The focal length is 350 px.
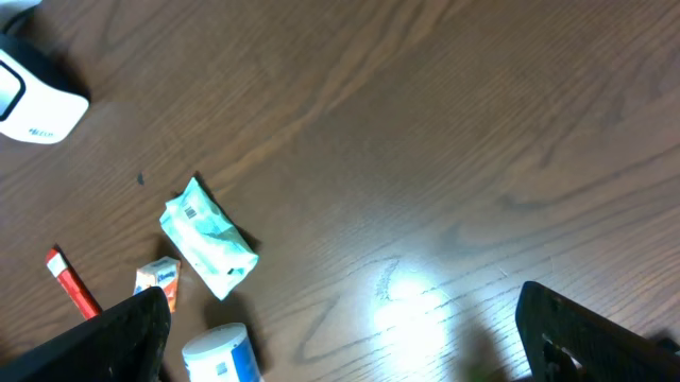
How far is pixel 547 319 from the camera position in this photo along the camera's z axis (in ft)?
0.27

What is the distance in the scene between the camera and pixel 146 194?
44.9 centimetres

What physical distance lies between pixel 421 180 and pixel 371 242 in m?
0.09

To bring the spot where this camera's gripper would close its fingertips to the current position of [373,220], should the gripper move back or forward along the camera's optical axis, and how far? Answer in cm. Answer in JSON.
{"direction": "forward", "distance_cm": 29.3}

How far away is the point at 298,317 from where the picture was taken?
0.42 metres

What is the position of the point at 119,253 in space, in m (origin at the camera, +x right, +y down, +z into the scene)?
(-0.299, 0.088, 0.471)

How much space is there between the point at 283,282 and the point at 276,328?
0.205 feet

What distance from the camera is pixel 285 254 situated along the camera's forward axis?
1.366 ft

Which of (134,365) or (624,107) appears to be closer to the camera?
(134,365)

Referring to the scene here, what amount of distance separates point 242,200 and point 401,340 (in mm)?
250

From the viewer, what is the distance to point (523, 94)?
33.8cm

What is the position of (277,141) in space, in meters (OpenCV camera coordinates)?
(-0.068, -0.055, 0.400)

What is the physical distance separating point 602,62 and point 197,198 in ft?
1.48

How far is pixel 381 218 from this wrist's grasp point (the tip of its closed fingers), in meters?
0.29

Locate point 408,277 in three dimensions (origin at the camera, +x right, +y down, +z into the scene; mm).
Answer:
(80, 99, 387)

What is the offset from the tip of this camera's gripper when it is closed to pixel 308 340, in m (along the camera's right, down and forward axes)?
(-0.035, 0.152, 0.331)

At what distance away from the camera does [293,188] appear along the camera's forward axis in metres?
0.40

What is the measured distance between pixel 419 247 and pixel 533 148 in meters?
0.15

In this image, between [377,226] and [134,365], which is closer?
[134,365]

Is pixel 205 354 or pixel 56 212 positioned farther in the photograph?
pixel 56 212

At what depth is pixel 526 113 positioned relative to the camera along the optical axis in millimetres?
339

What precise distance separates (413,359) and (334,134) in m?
0.28

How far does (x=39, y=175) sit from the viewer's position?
0.48m

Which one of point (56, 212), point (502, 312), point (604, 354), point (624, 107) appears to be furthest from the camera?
point (56, 212)

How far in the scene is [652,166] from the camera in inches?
12.68

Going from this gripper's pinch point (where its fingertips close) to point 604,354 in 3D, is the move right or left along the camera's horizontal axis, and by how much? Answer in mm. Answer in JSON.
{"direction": "right", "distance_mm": 51}

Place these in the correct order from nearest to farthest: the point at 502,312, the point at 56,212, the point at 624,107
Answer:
the point at 624,107 < the point at 502,312 < the point at 56,212
